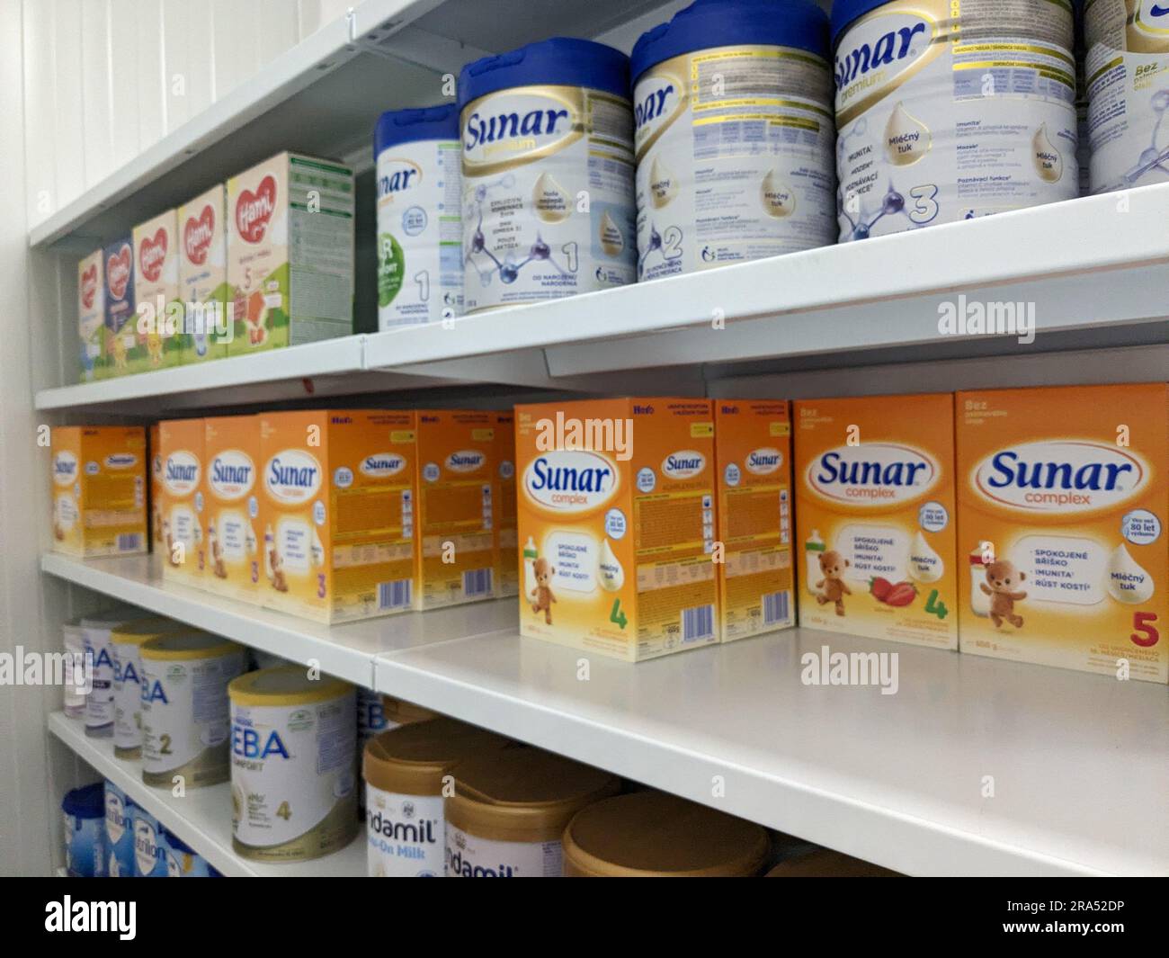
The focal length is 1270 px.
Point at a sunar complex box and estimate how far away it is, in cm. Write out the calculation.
Position in the image: (616, 524)
Edges: (607, 400), (628, 660)
Size in the image = √((628 − 607)² + (660 − 400)²) = 261 px
Physical size ≈ 18.8 cm
Distance from the camera = focal length × physical size ÷ size in the image = 1270 × 18.8 ÷ 261 = 91.5 cm
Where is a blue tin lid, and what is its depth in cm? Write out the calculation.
Position in the image: (548, 69)
Edges: (459, 76), (628, 62)
Size in the image = √((628 − 459)² + (76 − 62)²) = 170 px
Physical size ≈ 11.6 cm
Distance from the camera = focal length × physical size ÷ size in the image = 1270 × 11.6 ÷ 170 = 86.7 cm
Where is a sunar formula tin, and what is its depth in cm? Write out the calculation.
Position in the image: (548, 174)
Edges: (536, 302), (557, 38)
Size in the image = √((557 − 536)² + (302 − 38)²) = 265 px
Physical size ≈ 18.1 cm
Distance from the camera = focal length × physical size ÷ size in the image = 1270 × 18.1 ÷ 265 = 86.7 cm
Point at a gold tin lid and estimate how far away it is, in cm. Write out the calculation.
Position in the image: (661, 841)
Edges: (565, 837), (768, 844)
Size in the image = √((768 − 565)² + (844 − 837)²) = 203 px
Physical size ≈ 13.9 cm
Distance from the camera = focal length × physical size ÷ size in the image = 1270 × 13.9 ÷ 203 = 87.0 cm
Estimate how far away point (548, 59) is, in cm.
85.7
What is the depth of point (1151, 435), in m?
0.81
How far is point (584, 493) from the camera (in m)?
0.91
